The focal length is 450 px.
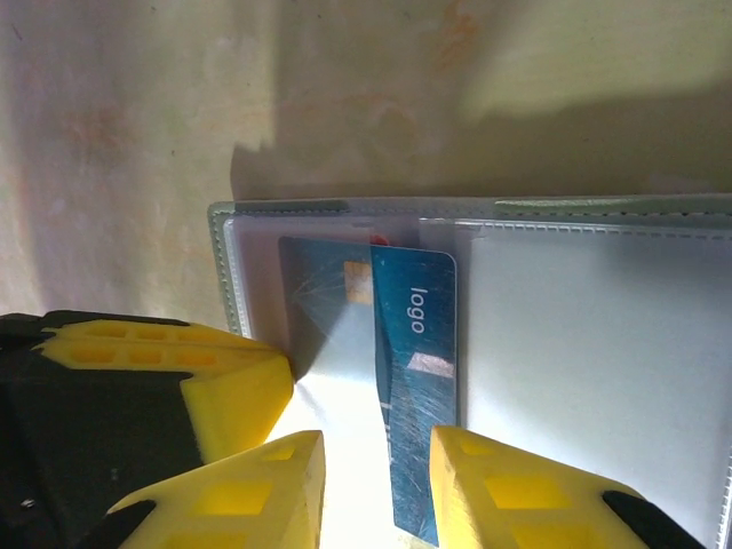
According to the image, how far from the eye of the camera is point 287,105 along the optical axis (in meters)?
0.127

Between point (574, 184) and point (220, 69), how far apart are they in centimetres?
11.2

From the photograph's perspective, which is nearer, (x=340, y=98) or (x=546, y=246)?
(x=546, y=246)

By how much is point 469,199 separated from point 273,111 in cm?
6.6

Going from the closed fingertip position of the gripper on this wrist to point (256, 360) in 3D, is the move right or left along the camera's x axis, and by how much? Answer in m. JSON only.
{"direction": "left", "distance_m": 0.033}

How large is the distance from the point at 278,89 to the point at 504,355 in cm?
9.5

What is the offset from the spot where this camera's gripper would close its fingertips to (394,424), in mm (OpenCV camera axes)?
(5, 5, 29)

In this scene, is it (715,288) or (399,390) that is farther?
(399,390)

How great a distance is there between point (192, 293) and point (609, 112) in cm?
16.2

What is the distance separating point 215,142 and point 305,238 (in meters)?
0.057

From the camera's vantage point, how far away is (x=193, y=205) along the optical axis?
168 mm

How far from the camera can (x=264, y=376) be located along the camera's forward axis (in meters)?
0.125

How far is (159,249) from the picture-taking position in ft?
0.632

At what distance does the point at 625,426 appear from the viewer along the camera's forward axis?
86 millimetres

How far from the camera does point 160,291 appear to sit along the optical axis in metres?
0.202

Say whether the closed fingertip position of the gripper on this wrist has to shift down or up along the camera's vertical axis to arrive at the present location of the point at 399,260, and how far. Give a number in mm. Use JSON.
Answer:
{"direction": "up", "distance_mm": 40}

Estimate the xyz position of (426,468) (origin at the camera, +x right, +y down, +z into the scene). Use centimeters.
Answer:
(1.5, 5.2, 12.0)

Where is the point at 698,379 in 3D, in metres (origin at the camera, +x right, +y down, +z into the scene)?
(0.057, 0.018, 0.077)

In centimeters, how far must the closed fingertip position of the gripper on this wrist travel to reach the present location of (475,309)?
3.7

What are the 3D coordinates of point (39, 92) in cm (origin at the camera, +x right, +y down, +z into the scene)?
(-16.7, -9.3, 22.3)

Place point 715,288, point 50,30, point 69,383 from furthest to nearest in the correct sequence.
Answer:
point 50,30
point 69,383
point 715,288

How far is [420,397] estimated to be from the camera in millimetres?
114

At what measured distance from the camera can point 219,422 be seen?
10.8cm

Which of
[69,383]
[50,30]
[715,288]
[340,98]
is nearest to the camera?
[715,288]

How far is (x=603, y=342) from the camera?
0.085 metres

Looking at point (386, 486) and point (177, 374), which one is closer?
point (177, 374)

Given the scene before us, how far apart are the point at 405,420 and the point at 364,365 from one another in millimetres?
18
